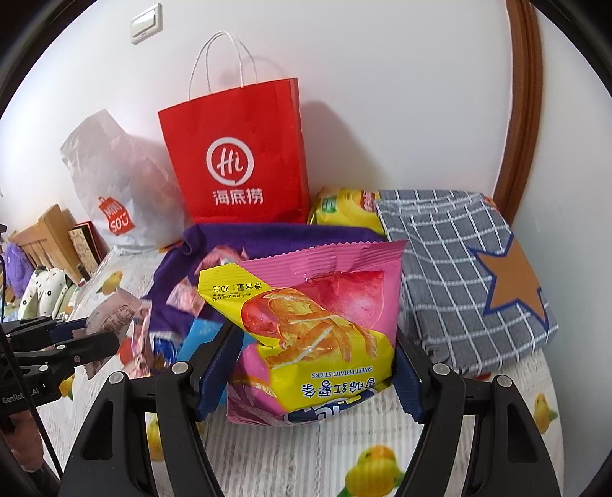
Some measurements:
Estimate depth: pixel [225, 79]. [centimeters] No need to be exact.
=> I'd estimate 33 centimeters.
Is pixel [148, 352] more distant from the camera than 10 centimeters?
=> yes
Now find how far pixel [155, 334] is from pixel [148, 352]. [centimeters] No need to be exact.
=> approx 8 centimeters
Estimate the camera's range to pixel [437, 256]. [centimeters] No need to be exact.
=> 33 centimeters or so.
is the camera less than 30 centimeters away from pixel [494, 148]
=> no
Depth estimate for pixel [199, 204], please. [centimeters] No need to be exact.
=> About 40 centimeters from the camera.
